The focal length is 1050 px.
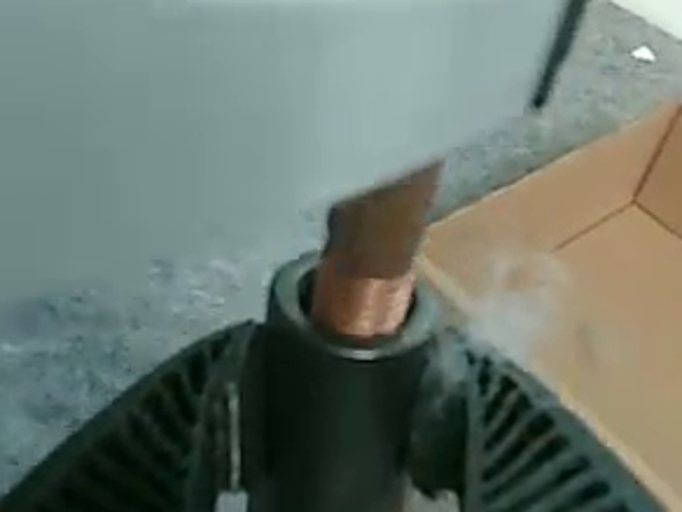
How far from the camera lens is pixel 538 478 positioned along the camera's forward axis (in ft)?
0.33

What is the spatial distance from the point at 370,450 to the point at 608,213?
284 millimetres

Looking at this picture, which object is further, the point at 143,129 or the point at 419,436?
the point at 419,436

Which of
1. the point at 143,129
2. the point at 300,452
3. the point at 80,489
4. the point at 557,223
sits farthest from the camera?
the point at 557,223

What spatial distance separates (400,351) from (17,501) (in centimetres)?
3.9

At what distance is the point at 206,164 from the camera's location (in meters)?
0.07

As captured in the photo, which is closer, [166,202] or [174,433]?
[166,202]

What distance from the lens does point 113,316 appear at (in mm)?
316

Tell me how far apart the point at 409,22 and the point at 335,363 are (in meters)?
0.05

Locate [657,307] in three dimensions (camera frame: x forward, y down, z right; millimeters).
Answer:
(359, 18, 108)

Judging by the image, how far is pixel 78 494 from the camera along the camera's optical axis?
96 mm

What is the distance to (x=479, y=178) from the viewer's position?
15.52 inches

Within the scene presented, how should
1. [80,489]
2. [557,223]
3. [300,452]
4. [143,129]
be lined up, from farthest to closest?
1. [557,223]
2. [300,452]
3. [80,489]
4. [143,129]

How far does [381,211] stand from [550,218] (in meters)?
0.25

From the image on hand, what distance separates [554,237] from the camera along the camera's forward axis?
36.0 centimetres

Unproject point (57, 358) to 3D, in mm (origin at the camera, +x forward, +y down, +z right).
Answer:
(302, 28, -78)

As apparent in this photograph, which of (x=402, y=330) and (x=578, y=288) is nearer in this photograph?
(x=402, y=330)

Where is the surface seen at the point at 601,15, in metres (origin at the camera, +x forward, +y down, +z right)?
(0.499, -0.117, 0.127)

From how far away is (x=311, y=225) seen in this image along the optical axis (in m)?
0.36

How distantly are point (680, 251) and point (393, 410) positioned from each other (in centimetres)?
29.3

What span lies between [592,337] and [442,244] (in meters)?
0.07

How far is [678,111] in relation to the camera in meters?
0.36

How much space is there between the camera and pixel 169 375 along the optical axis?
0.11 m
